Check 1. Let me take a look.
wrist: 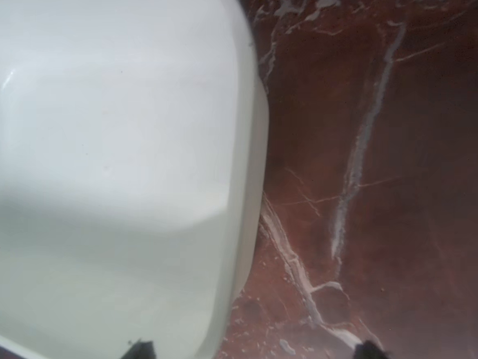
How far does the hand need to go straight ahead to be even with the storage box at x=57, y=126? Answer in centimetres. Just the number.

14.4

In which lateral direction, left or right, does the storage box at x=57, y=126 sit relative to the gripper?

left

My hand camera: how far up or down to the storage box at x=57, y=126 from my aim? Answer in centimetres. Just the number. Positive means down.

-4.0

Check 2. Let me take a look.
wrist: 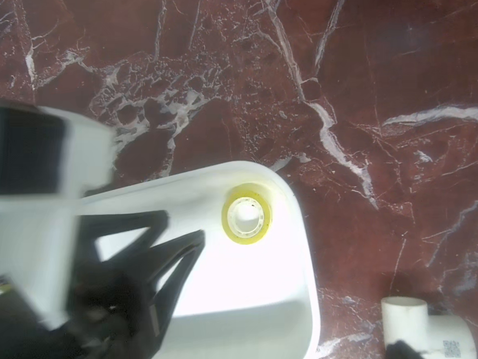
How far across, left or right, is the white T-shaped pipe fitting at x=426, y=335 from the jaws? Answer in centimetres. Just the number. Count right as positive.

13.5

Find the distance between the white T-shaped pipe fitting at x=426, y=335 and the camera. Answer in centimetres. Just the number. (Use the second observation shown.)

21.4

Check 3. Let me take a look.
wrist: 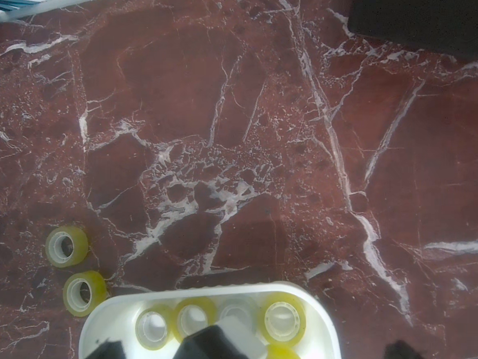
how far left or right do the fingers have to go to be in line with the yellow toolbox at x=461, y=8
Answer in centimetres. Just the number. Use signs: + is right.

16.4

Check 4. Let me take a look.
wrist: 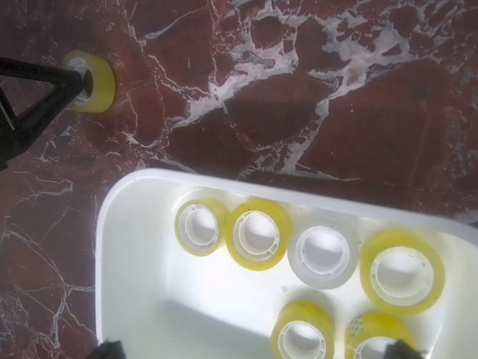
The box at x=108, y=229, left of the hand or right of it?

left

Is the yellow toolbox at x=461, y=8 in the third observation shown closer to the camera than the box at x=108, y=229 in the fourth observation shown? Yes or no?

No.

